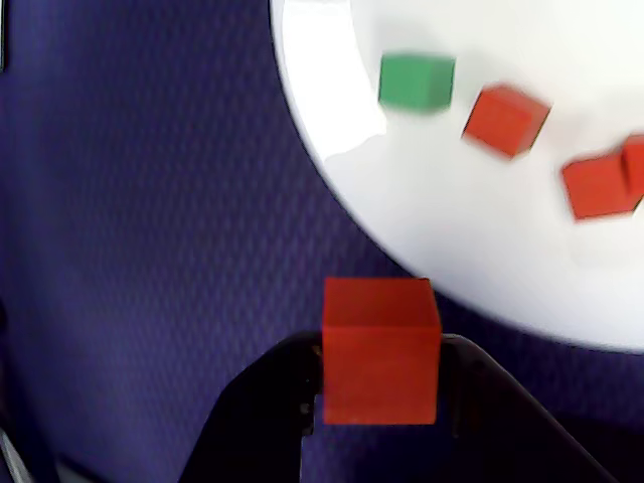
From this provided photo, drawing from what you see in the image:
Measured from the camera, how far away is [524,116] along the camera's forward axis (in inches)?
6.50

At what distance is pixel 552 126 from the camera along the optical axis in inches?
6.93
